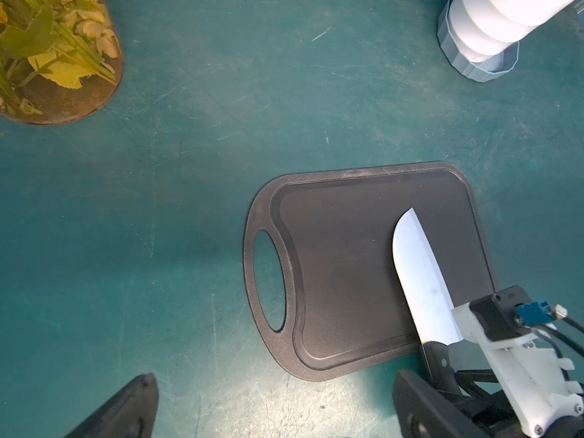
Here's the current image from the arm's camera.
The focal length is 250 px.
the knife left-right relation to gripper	Right.
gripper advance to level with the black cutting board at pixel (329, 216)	18.6 cm.
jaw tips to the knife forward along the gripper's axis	14.8 cm.
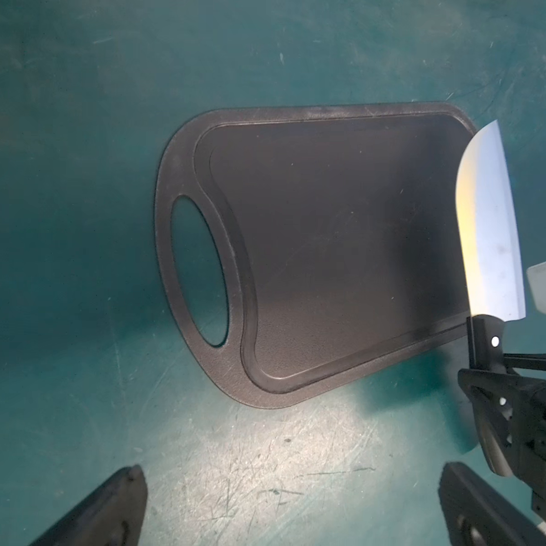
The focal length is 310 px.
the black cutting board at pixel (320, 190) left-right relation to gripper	Right.
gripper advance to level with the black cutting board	18.1 cm.
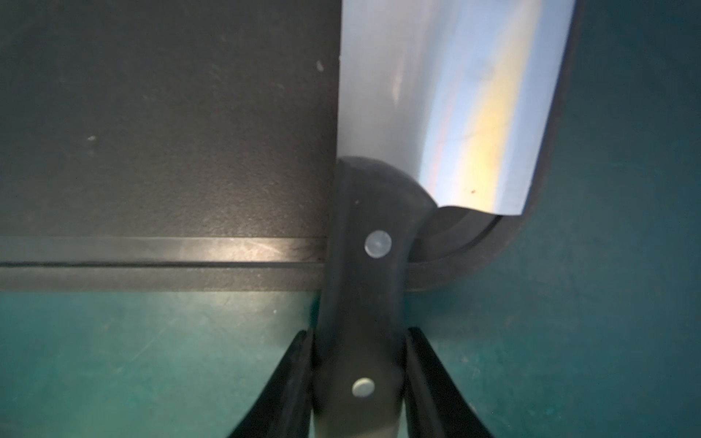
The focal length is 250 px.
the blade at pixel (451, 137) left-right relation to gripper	Right.
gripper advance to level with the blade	1.4 cm.
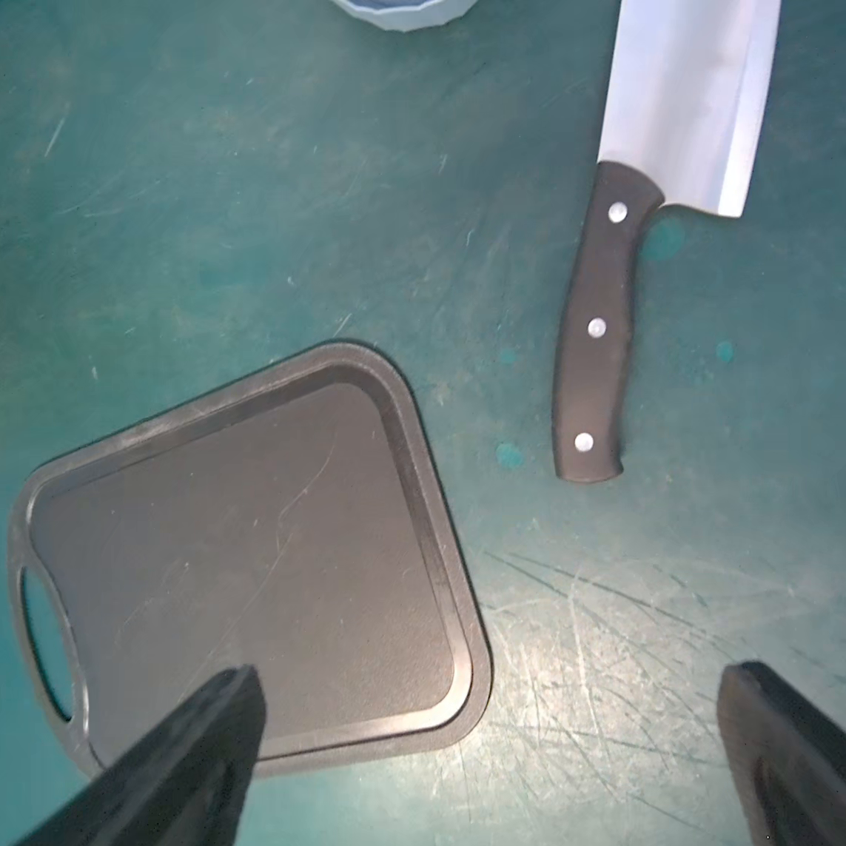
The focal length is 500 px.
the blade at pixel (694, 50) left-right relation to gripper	Right.
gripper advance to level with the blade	19.9 cm.
